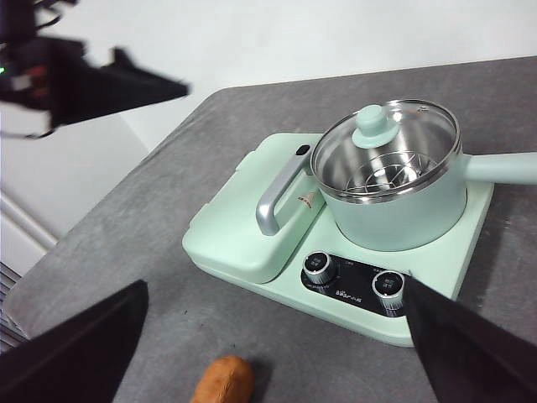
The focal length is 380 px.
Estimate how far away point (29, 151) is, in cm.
134.6
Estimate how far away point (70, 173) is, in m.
1.463
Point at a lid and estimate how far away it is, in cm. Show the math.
Location: (388, 150)
Endpoints: (315, 175), (458, 125)
Size in the image = √((458 - 315)² + (175 - 125)²) = 151 px
Physical size ≈ 15.4 cm
Depth = focal length · physical size / size in the image = 380 · 15.4 / 151 = 38.8 cm
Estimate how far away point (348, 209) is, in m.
0.396
